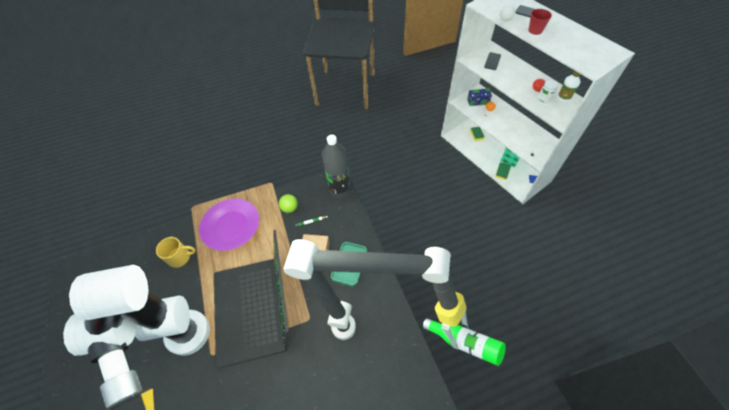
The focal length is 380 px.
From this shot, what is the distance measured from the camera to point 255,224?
57.30 inches

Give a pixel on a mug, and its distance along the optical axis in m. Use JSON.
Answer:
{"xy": [170, 249], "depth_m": 1.414}

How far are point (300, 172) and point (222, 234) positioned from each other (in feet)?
3.76

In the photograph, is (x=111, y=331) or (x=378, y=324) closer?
(x=111, y=331)

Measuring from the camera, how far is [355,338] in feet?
4.05

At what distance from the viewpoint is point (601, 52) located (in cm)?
163.9

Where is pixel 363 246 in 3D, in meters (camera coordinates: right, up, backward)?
(-0.004, -0.154, -1.388)

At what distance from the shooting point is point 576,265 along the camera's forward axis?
2.12 metres

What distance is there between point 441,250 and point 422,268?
0.07 meters

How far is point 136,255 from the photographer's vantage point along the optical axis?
1.43 metres

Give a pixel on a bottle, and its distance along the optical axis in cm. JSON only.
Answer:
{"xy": [471, 342], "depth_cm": 102.6}

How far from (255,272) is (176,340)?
1.047 feet

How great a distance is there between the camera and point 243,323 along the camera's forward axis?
126.1 cm

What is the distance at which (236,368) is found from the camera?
3.934 feet

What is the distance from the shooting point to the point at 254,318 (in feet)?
4.16

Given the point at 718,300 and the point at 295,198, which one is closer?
the point at 295,198

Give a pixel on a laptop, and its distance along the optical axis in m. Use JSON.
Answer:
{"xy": [250, 311], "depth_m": 1.280}

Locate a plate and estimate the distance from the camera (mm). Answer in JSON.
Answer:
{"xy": [229, 224], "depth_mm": 1477}

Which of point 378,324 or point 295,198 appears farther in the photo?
point 295,198

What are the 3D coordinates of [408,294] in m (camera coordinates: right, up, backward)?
(0.239, -0.488, -2.070)

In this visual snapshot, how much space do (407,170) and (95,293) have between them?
194.4 centimetres
